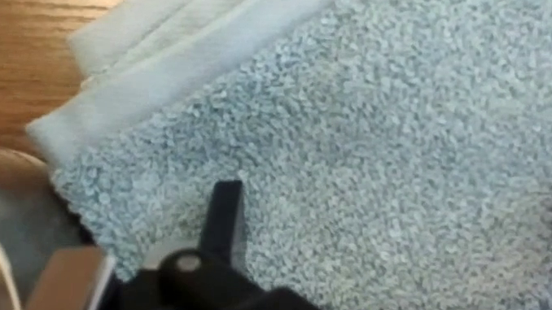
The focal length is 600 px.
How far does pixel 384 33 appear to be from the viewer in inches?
6.55

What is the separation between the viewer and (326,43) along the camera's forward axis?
0.549ft

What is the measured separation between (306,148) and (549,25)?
7.7 centimetres

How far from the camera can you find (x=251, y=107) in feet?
0.556

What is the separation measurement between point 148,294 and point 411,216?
0.081m

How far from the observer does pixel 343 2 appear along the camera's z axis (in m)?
0.167

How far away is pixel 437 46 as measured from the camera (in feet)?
0.544

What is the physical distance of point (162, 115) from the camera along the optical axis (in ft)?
0.560

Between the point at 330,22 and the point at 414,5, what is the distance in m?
0.024

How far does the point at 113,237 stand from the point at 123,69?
0.048 meters

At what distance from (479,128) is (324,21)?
5.3 cm

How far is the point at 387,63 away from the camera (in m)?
0.166

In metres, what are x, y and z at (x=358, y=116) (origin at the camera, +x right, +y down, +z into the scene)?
(0.023, -0.011, 0.168)

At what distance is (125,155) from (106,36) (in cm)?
3.9

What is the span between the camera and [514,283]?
0.164 m

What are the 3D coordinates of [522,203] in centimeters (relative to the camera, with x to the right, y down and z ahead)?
(6.9, 1.4, 16.4)

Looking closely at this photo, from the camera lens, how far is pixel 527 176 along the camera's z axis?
0.539 ft

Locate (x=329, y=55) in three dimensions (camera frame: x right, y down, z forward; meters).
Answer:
(0.015, -0.028, 0.167)
